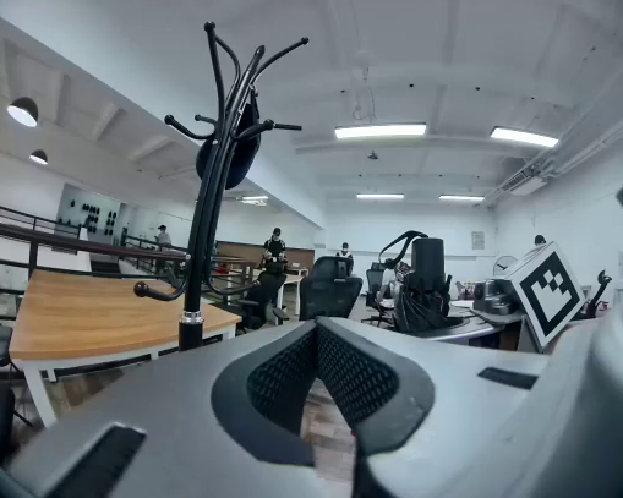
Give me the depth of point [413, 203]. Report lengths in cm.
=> 510.0 centimetres
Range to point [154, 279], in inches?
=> 54.3 inches
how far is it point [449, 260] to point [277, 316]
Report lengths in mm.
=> 5701 millimetres
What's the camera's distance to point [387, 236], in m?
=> 5.185 metres
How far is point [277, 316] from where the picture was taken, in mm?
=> 1417 millimetres
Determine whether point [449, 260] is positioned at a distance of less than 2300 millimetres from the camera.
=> no
